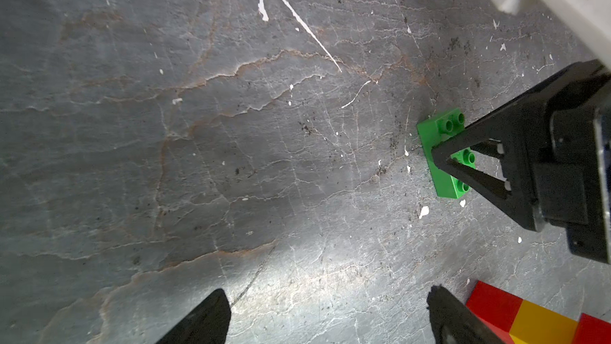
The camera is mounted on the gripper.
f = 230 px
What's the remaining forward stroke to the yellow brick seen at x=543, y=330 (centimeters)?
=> 4.4
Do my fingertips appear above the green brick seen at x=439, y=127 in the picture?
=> Nope
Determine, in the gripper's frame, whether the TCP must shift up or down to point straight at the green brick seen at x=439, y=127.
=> up
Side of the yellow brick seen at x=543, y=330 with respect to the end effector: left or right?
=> right
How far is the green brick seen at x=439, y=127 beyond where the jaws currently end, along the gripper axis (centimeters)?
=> 11.3
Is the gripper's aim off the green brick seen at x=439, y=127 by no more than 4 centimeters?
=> Nope
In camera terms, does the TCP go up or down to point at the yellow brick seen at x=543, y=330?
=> down
